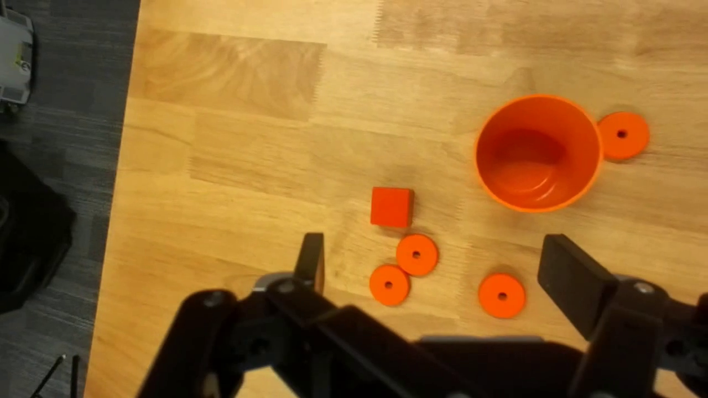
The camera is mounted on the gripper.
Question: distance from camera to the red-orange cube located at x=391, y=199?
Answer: 343 mm

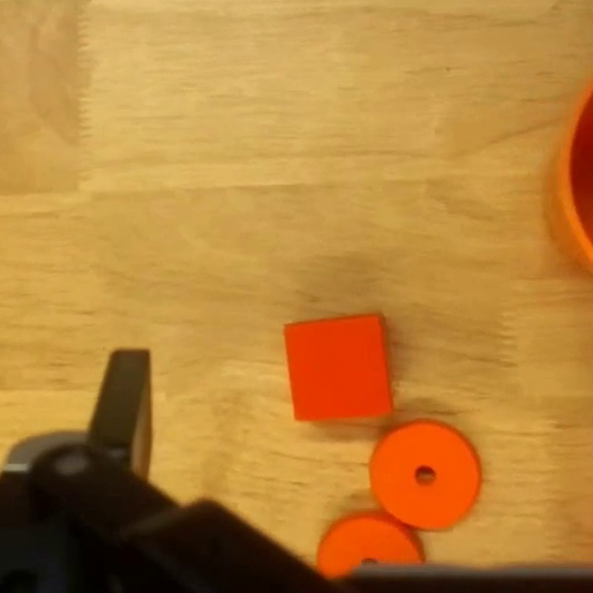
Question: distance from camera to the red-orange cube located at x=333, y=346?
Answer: 277 mm

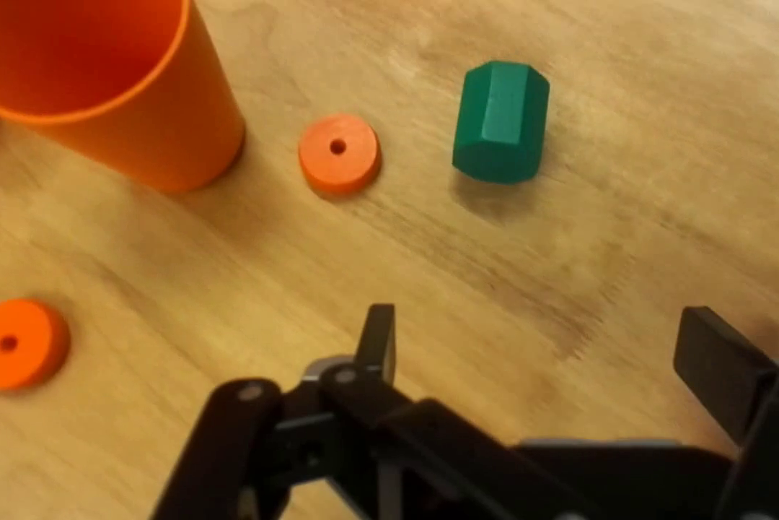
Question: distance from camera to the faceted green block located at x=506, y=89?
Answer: 216 mm

